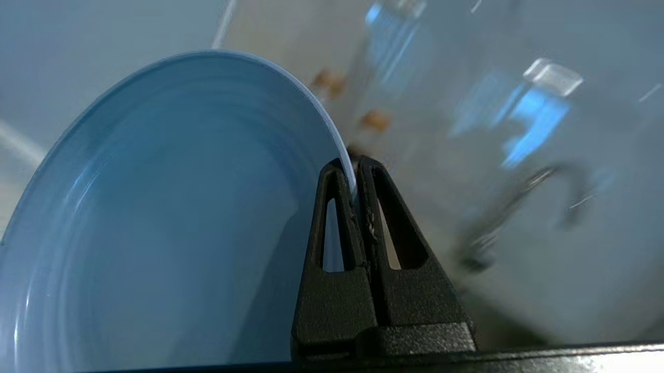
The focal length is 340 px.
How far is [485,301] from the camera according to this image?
0.785m

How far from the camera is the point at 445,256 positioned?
0.780 metres

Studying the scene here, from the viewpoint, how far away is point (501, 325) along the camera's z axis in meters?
0.793

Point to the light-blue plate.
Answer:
(155, 218)

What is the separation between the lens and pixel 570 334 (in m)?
0.764

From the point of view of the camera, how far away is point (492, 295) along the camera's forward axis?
78.1cm
